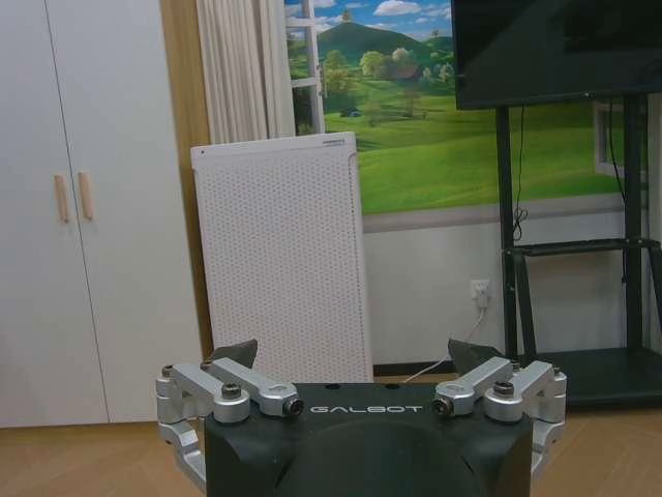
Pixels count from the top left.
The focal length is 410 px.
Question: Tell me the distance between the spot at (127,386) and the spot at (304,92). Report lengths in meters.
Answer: 1.389 m

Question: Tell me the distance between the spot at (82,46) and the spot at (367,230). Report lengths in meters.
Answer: 1.250 m

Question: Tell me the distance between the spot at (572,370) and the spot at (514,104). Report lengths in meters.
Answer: 1.068 m

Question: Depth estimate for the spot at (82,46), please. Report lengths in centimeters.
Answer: 136.4 cm

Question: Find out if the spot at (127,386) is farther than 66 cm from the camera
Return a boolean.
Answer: true

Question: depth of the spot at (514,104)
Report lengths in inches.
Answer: 59.3 in

